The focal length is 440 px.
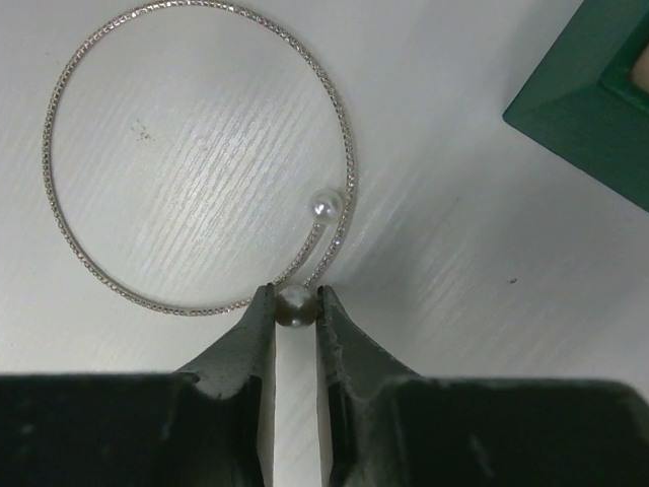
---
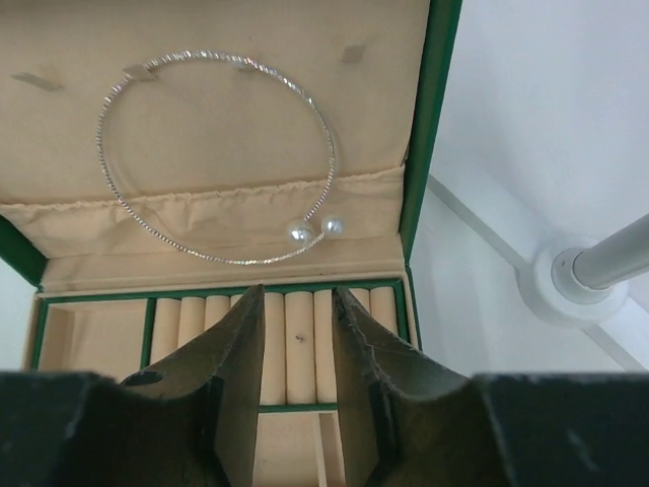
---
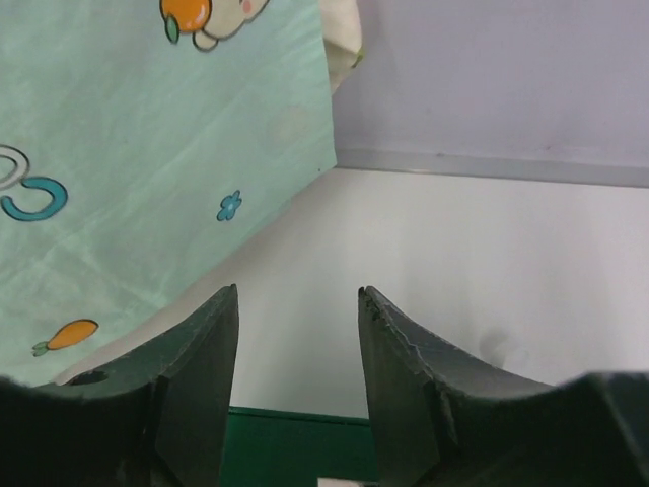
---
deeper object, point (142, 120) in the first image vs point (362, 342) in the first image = Point (142, 120) in the first image.
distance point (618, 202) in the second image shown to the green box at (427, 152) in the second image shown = 21.6 centimeters.
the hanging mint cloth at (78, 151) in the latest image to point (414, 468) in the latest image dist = 18.7 centimeters.
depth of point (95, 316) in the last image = 28.0 centimeters.
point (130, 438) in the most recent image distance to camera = 5.4 centimeters.
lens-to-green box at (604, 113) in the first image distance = 9.3 centimeters.
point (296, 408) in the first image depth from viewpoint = 16.1 centimeters.
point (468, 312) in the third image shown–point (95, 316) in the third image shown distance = 29.6 centimeters.
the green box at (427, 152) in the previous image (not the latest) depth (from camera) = 19.5 centimeters.
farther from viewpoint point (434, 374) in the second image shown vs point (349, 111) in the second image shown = Point (349, 111) in the second image shown.
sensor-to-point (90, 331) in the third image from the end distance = 16.3 centimeters.
